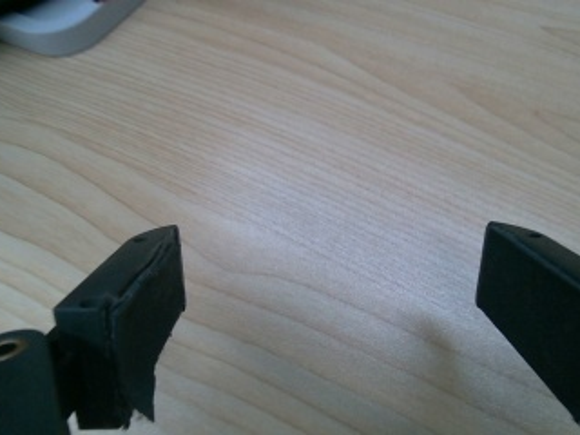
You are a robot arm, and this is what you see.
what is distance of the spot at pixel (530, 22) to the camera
That's 18.2 centimeters.
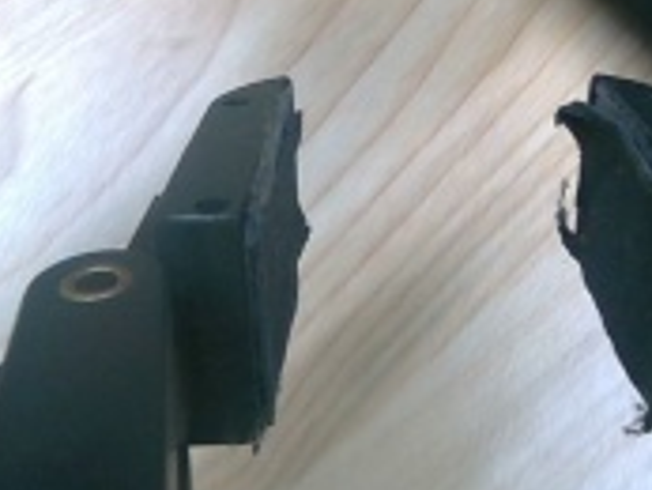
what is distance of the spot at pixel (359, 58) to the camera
That's 15.1 centimeters.
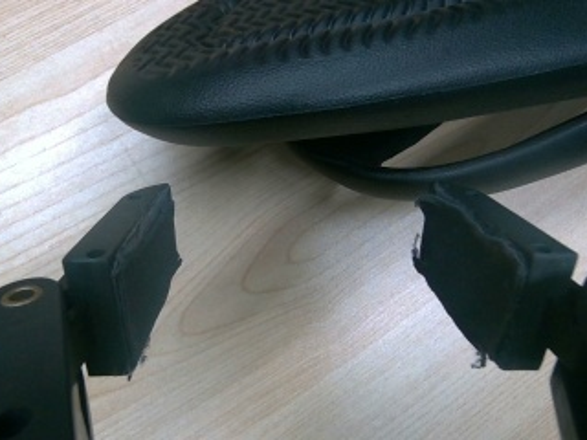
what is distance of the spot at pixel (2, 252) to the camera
That's 15.0 centimeters.
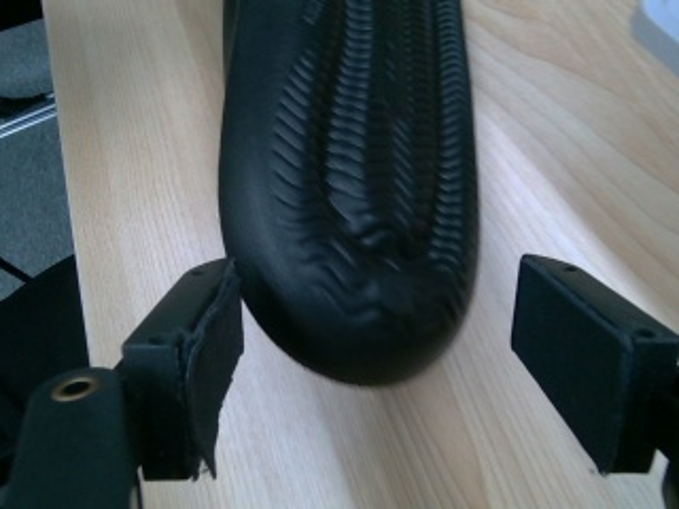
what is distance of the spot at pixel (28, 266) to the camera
That's 101.3 centimeters.
